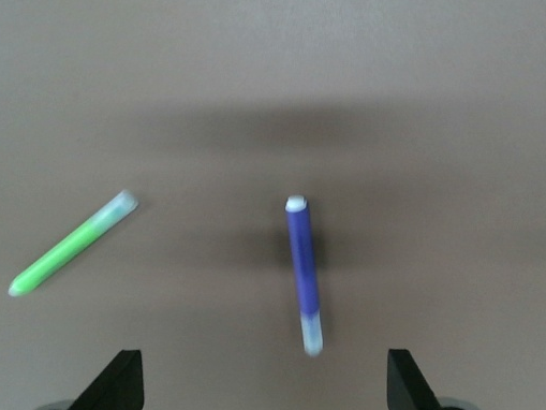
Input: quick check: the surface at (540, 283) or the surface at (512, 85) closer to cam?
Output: The surface at (512, 85)
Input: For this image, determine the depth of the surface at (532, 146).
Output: About 0.276m
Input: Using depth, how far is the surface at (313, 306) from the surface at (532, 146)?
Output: About 0.197m
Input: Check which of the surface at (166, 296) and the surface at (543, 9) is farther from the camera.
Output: The surface at (166, 296)
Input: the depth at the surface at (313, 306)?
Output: About 0.330m
